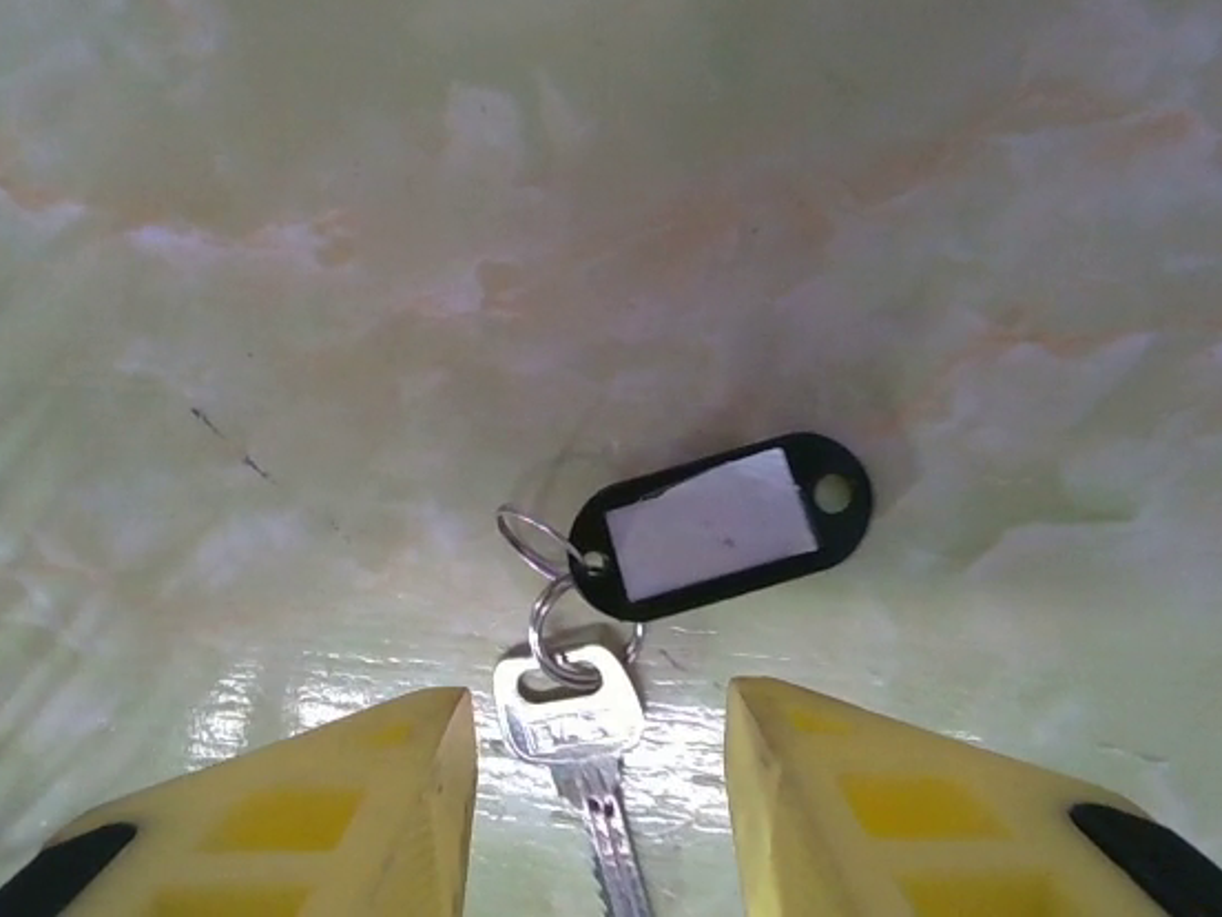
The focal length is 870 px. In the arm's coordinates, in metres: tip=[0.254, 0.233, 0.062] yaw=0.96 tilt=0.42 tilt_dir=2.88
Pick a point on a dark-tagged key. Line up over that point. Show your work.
Dark-tagged key: at (722, 526)
Spot straight below the gripper: (638, 611)
Offset right in the image ≈ 0.012 m
Offset up in the image ≈ 0.012 m
Image right, in the arm's axes = (cos(yaw), sin(yaw)) = (cos(0.96), sin(0.96)) = (0.574, 0.819)
Image up, in the arm's axes = (-sin(yaw), cos(yaw)) = (-0.819, 0.574)
Move = offset right · image right + offset up · image up = 0.012 · (0.574, 0.819) + 0.012 · (-0.819, 0.574) = (-0.003, 0.017) m
Target = tip + move = (0.254, 0.233) + (-0.003, 0.017) = (0.251, 0.250) m
Length of the move = √((-0.003)² + 0.017²) = 0.017 m
Lined up to begin with (within 0.02 m)? 0.017 < 0.02, so yes
